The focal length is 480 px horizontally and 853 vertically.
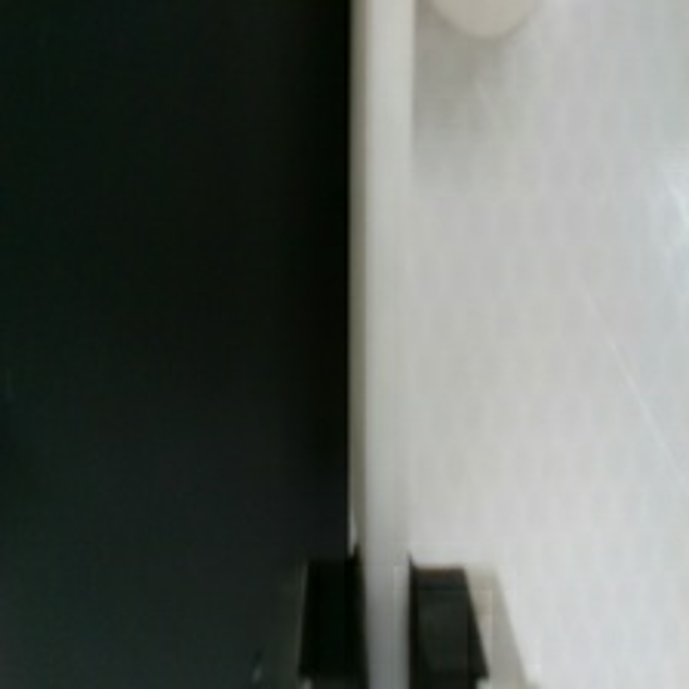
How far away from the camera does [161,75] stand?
0.108 meters

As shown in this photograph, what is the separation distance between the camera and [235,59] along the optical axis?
0.356 ft

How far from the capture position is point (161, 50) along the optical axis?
4.22 inches

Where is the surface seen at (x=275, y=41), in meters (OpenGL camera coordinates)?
(-0.017, 0.038, -0.109)

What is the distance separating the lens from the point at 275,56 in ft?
0.358

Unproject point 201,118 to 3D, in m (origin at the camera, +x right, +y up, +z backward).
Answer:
(-0.033, 0.028, -0.109)

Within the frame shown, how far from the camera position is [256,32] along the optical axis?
4.28 inches

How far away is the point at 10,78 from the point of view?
0.344 ft

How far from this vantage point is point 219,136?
0.109 meters

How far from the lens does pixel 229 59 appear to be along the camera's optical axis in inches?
4.27

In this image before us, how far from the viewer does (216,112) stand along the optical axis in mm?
109
